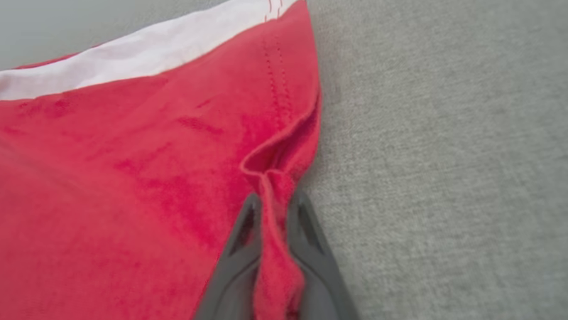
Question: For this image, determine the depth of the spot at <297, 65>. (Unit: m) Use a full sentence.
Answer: Looking through the camera, the spot at <297, 65> is about 0.125 m away.

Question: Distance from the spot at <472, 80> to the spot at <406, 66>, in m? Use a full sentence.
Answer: The direct distance between the spot at <406, 66> and the spot at <472, 80> works out to 0.023 m.

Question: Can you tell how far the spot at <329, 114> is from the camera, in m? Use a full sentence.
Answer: The camera sees the spot at <329, 114> at a depth of 0.123 m.

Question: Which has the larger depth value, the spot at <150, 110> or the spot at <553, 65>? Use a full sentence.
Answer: For the spot at <150, 110> versus the spot at <553, 65>, the deeper object is the spot at <150, 110>.

